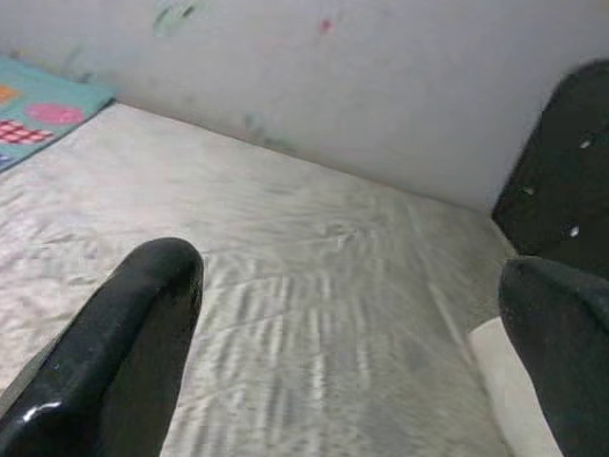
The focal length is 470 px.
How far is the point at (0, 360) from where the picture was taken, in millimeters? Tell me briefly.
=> Measured from the camera, the point at (0, 360) is 549 millimeters away.
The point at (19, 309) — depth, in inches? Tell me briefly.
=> The point at (19, 309) lies at roughly 24.5 inches from the camera.
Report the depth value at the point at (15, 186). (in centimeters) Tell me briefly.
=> The camera sees the point at (15, 186) at a depth of 86.9 centimeters.
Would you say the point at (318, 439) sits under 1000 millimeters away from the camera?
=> Yes
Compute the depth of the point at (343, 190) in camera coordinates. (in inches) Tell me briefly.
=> The estimated depth of the point at (343, 190) from the camera is 52.3 inches.
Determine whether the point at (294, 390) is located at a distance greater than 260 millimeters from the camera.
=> Yes
